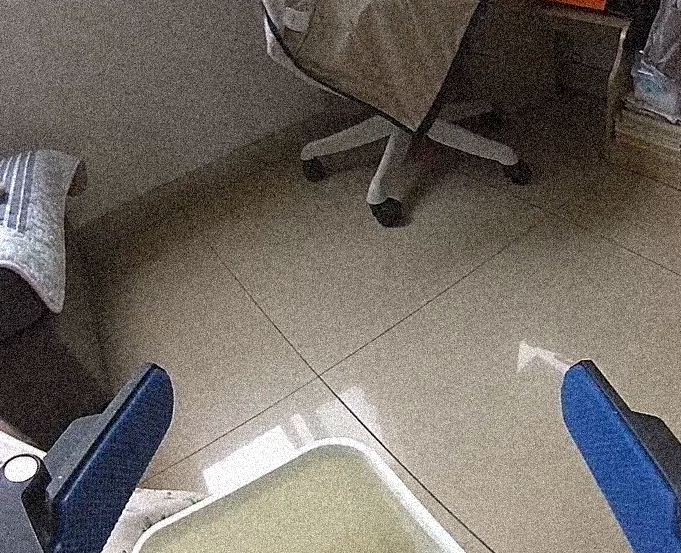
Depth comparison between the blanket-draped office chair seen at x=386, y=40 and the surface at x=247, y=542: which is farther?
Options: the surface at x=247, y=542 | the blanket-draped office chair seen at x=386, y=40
the blanket-draped office chair seen at x=386, y=40
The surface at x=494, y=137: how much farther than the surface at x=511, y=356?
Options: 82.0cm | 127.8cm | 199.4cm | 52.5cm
52.5cm
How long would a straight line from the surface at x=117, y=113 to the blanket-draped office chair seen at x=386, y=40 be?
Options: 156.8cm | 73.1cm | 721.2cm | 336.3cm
73.1cm
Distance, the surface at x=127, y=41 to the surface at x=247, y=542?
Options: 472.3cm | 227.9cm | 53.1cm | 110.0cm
110.0cm
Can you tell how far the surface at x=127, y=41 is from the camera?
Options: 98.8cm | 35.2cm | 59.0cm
98.8cm
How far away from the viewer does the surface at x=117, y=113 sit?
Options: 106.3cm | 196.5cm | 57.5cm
106.3cm
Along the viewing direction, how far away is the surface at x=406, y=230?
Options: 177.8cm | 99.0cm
99.0cm
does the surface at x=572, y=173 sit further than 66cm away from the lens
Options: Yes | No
Yes
